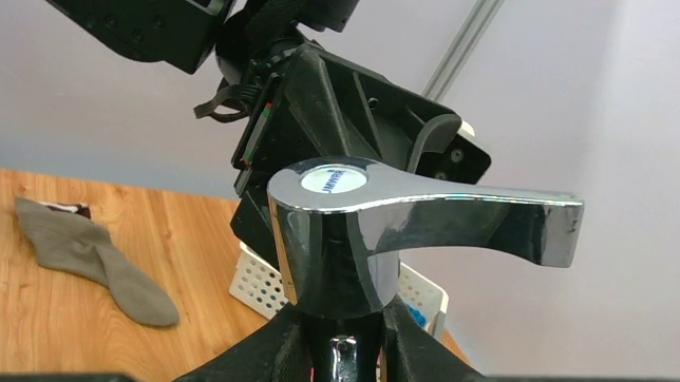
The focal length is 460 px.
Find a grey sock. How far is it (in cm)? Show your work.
Position in the image: (74, 247)
Opposite edges: (16, 213), (174, 306)
Span in the image = √((174 − 16)² + (306 − 213)²) = 183 px
Actual span ≈ 20.4 cm
Depth = focal length × actual span ÷ span in the image = 460 × 20.4 ÷ 183 = 51.3 cm
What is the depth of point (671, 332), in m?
0.582
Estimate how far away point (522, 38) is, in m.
0.783
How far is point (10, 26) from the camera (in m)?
0.531
